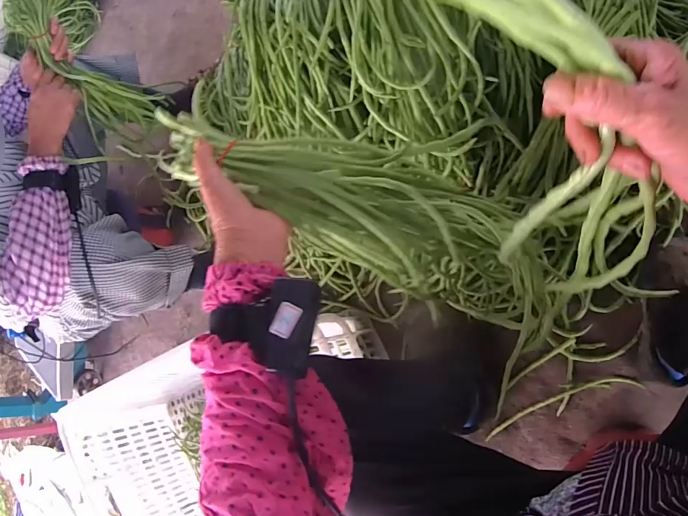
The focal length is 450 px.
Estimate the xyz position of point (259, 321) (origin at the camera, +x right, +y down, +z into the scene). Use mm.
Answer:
(-59, 45, 307)

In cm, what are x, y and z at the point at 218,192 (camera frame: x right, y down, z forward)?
(-10.7, -5.3, 36.4)

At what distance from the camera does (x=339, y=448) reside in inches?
12.46

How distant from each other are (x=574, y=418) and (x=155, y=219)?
3.251 ft

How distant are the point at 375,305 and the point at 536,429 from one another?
345 mm

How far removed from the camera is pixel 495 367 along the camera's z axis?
2.162ft

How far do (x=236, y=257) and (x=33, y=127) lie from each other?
43.4 centimetres

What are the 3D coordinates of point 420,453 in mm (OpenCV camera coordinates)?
(67, 191, 398)

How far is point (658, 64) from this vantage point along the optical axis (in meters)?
0.161

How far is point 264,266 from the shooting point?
13.50 inches

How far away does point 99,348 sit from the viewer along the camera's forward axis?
114.1 centimetres

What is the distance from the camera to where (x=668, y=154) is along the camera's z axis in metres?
0.165

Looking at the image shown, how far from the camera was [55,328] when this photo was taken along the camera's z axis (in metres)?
0.741

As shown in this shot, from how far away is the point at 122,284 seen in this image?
610 millimetres

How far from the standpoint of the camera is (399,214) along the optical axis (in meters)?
0.390
